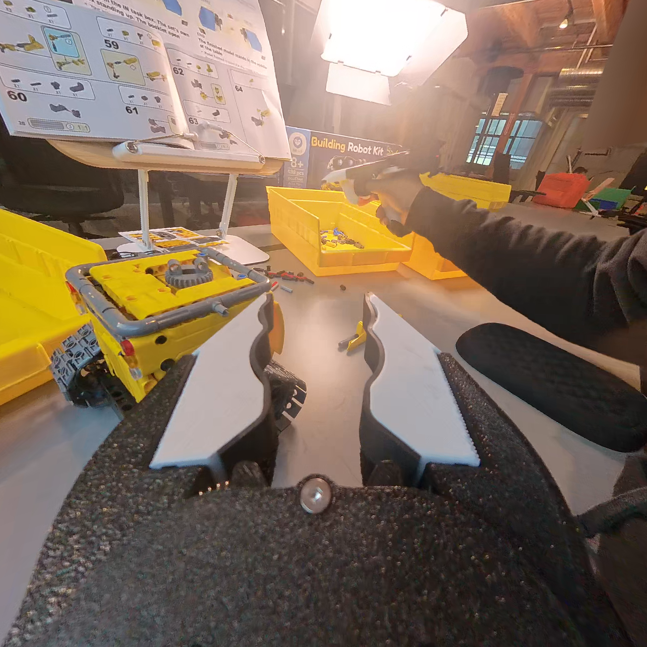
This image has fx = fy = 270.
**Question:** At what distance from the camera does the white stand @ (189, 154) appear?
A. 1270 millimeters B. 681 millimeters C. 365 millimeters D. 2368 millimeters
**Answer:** C

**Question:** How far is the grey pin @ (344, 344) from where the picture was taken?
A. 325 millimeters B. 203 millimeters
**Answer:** A

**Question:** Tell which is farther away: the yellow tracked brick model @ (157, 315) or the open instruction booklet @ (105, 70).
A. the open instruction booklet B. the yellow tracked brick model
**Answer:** A

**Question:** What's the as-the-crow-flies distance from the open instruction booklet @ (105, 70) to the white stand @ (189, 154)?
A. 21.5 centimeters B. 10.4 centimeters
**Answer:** B

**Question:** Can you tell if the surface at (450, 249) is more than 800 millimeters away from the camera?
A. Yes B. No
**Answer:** B

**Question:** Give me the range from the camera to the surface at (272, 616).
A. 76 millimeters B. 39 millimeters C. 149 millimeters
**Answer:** B

